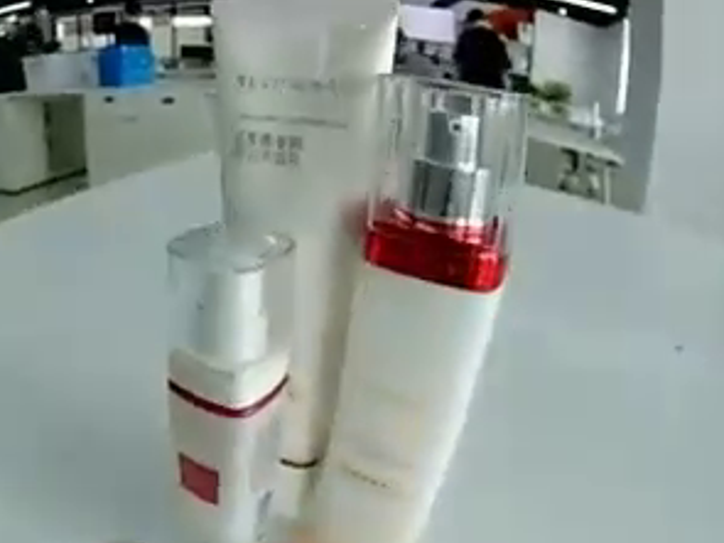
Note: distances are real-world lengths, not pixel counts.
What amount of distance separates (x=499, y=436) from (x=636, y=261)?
1.505 ft

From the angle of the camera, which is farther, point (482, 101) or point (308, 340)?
point (308, 340)

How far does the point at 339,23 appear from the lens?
13.2cm

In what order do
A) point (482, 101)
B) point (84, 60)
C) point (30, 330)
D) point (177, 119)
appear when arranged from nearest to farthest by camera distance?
point (482, 101), point (30, 330), point (177, 119), point (84, 60)

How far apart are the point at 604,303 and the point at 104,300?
436mm

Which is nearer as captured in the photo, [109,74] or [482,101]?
[482,101]

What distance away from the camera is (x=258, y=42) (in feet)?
0.461

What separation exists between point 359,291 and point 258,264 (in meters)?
0.028

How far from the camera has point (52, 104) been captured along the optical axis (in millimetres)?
3089

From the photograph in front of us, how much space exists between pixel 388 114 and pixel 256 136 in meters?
0.041

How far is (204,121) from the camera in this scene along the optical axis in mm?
2526

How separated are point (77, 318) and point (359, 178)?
10.04 inches

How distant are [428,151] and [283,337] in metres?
0.064

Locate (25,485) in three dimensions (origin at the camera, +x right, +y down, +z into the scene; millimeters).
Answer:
(-138, 92, 173)

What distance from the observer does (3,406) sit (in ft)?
0.700

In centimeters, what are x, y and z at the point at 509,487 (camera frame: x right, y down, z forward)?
(7.6, 9.8, 22.8)

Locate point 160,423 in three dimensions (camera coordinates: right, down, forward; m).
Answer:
(-0.095, 0.074, 0.230)

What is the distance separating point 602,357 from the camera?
0.361 metres

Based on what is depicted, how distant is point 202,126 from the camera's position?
2.533 meters

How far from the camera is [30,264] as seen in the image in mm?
373

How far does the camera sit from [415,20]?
15.301ft

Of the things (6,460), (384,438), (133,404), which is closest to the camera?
(384,438)

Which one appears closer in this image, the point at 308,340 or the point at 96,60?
the point at 308,340
